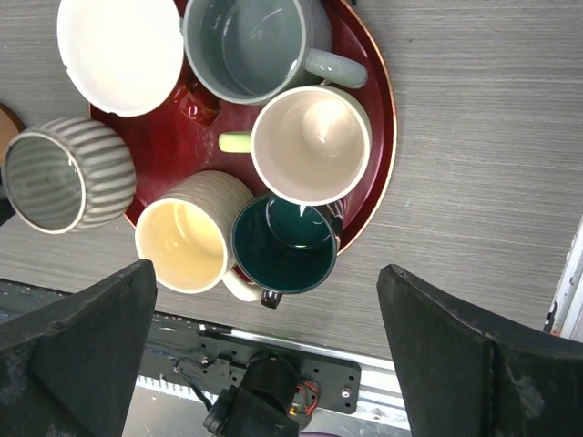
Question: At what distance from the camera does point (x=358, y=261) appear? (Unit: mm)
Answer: 406 mm.

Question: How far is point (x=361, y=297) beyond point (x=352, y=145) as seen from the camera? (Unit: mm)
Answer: 74 mm.

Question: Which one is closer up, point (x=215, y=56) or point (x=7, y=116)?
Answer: Point (x=215, y=56).

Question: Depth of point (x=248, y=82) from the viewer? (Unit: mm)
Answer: 358 mm.

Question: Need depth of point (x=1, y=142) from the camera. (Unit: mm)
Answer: 452 mm.

